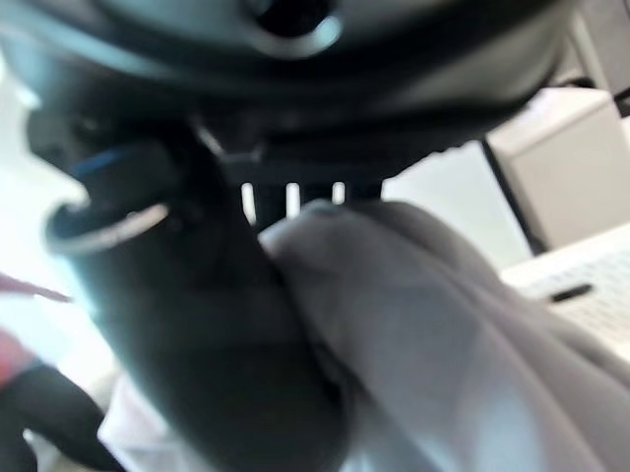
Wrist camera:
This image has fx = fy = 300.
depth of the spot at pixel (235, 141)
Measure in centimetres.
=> 6.3
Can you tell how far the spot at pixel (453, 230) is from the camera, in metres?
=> 0.098
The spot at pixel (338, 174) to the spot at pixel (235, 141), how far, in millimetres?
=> 29
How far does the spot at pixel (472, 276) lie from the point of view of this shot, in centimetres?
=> 9.0
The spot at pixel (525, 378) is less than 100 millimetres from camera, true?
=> Yes.
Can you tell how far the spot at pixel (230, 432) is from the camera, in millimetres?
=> 68
